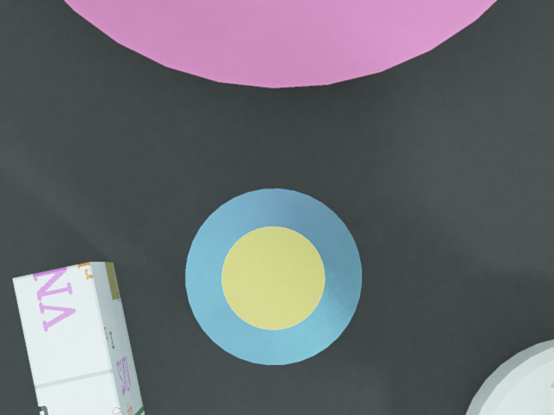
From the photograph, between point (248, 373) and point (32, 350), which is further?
point (248, 373)

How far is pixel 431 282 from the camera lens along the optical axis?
55.4cm

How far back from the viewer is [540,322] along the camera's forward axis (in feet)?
1.817

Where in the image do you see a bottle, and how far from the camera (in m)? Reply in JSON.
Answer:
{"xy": [273, 277], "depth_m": 0.410}

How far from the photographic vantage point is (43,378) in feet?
1.586

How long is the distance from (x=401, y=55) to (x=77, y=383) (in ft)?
0.564

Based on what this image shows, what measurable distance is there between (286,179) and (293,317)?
0.153m

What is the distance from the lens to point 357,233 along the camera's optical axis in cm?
55.5

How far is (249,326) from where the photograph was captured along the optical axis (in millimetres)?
431

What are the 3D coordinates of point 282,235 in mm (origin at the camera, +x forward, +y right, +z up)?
(410, 2, -8)

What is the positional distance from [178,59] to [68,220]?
0.079 meters

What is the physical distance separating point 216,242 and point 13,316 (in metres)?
0.146

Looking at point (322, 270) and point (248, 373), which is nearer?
point (322, 270)

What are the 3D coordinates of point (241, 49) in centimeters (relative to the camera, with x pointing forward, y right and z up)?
(53.9, -1.4, 6.0)

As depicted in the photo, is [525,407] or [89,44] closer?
[525,407]

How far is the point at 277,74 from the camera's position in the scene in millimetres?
534

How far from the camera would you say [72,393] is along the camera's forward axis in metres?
0.483

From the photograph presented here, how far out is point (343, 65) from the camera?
53.5cm
